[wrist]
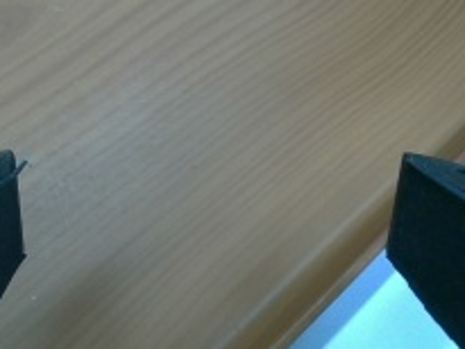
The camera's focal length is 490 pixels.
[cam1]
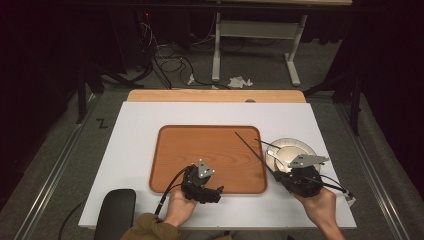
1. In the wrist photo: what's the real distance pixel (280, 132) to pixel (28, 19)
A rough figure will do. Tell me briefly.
9 cm
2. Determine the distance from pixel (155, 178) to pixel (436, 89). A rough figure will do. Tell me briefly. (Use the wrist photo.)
The distance is about 9 cm.
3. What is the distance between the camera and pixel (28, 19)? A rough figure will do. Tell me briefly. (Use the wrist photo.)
Looks like 14 cm.
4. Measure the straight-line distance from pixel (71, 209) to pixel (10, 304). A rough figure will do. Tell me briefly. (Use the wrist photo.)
The distance is about 3 cm.
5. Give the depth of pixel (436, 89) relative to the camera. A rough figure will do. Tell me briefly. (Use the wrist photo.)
That's 16 cm.
